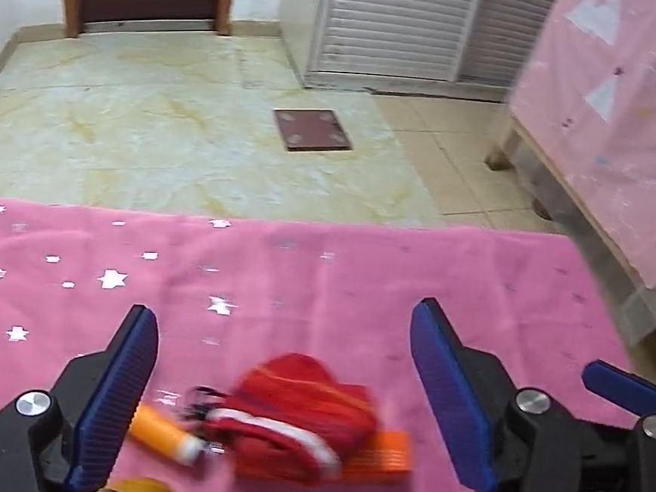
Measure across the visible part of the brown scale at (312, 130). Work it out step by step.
Actual size ≈ 26.3 cm
Edge pixels: (278, 130), (344, 130)
Size in the image = 344 - 278 = 66 px
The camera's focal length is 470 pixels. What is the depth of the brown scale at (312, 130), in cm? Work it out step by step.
Depth = focal length · actual size / size in the image = 470 · 26.3 / 66 = 187.3 cm
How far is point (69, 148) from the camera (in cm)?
154.7
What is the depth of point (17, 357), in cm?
23.4
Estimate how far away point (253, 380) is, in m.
0.226
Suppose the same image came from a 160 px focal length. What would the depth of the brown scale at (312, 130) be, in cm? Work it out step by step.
Depth = focal length · actual size / size in the image = 160 · 26.3 / 66 = 63.8 cm
